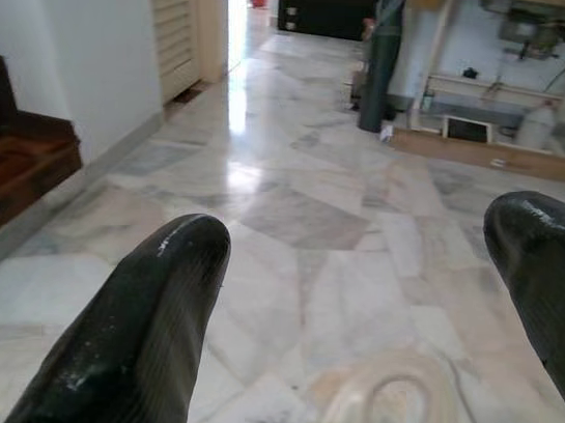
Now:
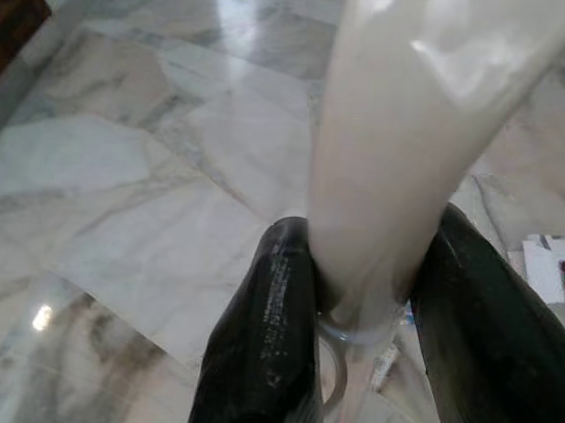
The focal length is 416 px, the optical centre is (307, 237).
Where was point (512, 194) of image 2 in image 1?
[485, 379]
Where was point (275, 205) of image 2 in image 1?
[252, 367]
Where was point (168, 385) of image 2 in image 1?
out of view
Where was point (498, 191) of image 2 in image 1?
[471, 375]
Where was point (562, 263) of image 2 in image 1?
out of view
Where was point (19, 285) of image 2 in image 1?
out of view
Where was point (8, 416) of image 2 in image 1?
out of view
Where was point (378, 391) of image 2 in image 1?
out of view
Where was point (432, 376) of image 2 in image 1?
on the gripper
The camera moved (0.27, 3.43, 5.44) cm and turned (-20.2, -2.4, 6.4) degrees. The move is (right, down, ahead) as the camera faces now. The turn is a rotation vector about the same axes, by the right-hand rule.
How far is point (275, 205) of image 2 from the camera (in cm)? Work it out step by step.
Same point in image 1: (252, 367)
Lens distortion: small
With the camera's turn undone = (252, 367) rotated by (20.2, 2.4, -6.4) degrees = (278, 220)
Parallax in y = 220 − 205 = 15 px
Pixels from centre = 220 − 237 = -17 px
Depth = (focal length × move down − pixels from centre × move ahead) / parallax = (416 × 3.43 − (-17) × 5.44) / 15 = (1426.88 − (-92.48)) / 15 = 1519.36 / 15 = 101.3 cm
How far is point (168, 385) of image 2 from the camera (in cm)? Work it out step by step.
Same point in image 1: out of view, so can't triangulate
Estimated depth ≈ 80.6 cm
